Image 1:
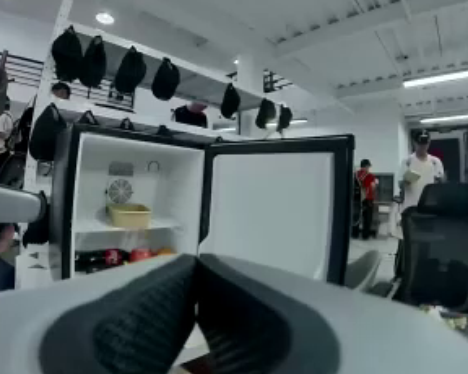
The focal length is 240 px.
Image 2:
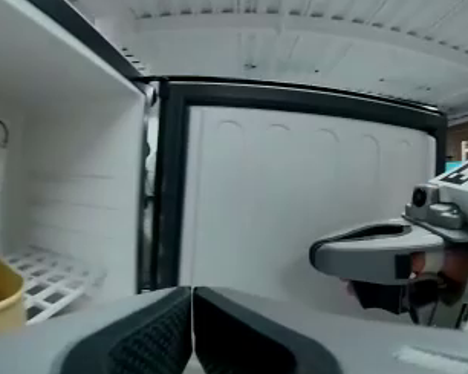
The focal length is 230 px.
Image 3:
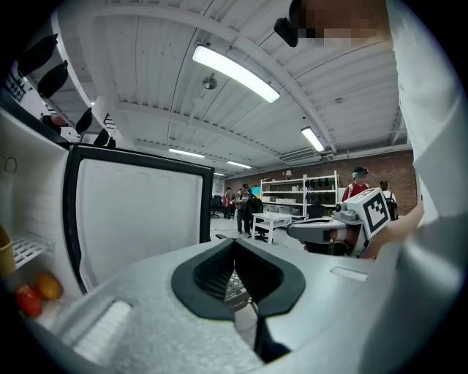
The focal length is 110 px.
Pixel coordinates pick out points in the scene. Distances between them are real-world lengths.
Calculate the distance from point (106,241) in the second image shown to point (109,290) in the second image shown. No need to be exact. The estimated distance from point (109,290) in the second image shown to point (106,241) in the second image shown is 73 mm.
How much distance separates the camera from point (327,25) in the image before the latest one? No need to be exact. The camera sees point (327,25) in the image before the latest one at a depth of 2261 mm.
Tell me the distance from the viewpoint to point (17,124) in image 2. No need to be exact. Point (17,124) in image 2 appears at a camera distance of 246 mm.
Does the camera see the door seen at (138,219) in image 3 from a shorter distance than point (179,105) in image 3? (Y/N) Y
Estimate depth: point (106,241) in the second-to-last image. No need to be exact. Point (106,241) in the second-to-last image appears at a camera distance of 274 mm.
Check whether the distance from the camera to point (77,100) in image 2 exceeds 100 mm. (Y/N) Y
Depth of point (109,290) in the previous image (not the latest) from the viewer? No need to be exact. Point (109,290) in the previous image (not the latest) has a depth from the camera of 277 mm.
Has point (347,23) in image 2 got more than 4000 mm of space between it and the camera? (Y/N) N
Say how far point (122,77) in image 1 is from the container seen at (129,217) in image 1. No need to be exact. Between point (122,77) in image 1 and the container seen at (129,217) in image 1, the distance is 862 mm.
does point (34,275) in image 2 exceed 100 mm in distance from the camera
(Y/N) Y
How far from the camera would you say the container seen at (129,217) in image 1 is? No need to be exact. The container seen at (129,217) in image 1 sits 631 mm from the camera.
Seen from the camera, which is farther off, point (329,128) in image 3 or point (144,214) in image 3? Of point (329,128) in image 3 and point (144,214) in image 3, the more remote from the camera is point (329,128) in image 3.
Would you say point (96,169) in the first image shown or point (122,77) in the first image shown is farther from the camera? Between point (96,169) in the first image shown and point (122,77) in the first image shown, the greater distance from the camera belongs to point (122,77) in the first image shown.
